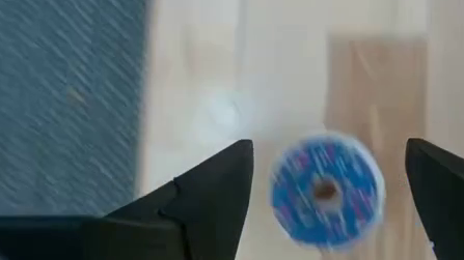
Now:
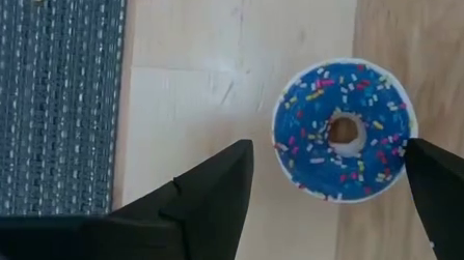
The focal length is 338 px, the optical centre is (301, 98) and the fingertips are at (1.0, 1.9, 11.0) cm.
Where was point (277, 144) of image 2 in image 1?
[271, 207]
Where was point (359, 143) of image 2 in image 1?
[337, 199]
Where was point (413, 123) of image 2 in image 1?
[380, 183]
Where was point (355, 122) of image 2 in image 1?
[332, 183]
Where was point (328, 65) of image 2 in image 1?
[306, 138]
